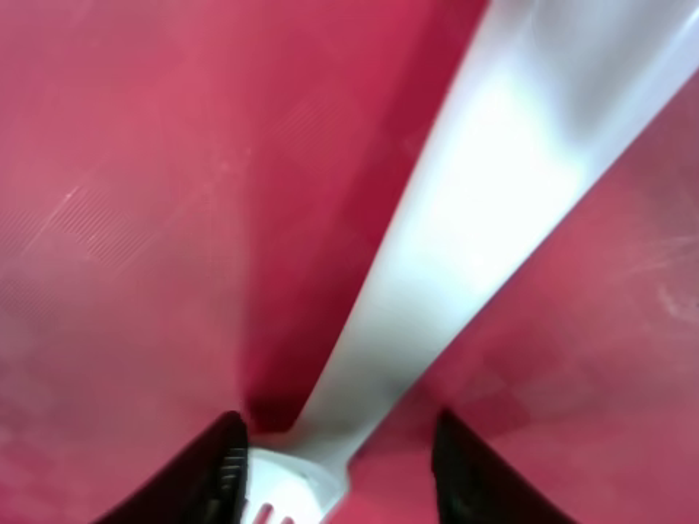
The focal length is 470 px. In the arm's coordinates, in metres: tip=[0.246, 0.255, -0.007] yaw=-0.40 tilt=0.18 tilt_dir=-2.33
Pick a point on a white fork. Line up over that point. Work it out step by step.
White fork: pixel (504, 219)
Spot straight below the gripper: (338, 433)
Gap right in the picture ≈ 0.020 m
Gap up in the picture ≈ 0.054 m
Picture right, in the arm's axes = (cos(yaw), sin(yaw)) = (cos(-0.40), sin(-0.40)) = (0.921, -0.389)
Picture up, in the arm's axes = (-sin(yaw), cos(yaw)) = (0.389, 0.921)
Move = gap right · picture right + gap up · picture up = 0.020 · (0.921, -0.389) + 0.054 · (0.389, 0.921) = (0.039, 0.042) m
New position = tip + move = (0.246, 0.255) + (0.039, 0.042) = (0.285, 0.297) m
Distance to move = √(0.039² + 0.042²) = 0.057 m
Lined up before moving (within 0.02 m)? 0.057 ≥ 0.02, so no
